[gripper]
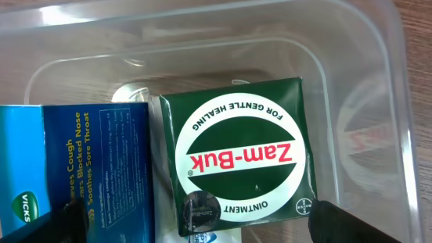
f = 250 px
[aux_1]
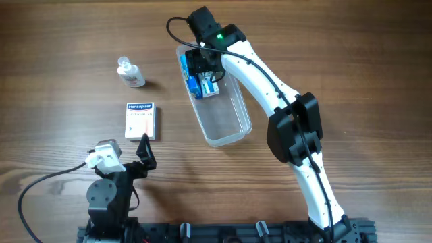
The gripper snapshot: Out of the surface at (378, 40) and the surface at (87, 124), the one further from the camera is the surface at (378, 40).
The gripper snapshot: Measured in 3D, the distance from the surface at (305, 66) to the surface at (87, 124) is 5 inches.
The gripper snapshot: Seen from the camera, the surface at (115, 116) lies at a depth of 4 inches.
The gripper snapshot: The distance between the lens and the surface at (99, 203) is 4 inches.
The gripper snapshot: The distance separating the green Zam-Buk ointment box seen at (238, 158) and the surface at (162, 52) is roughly 4 inches.
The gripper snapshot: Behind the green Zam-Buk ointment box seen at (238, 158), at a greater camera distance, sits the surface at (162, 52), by 2 inches.
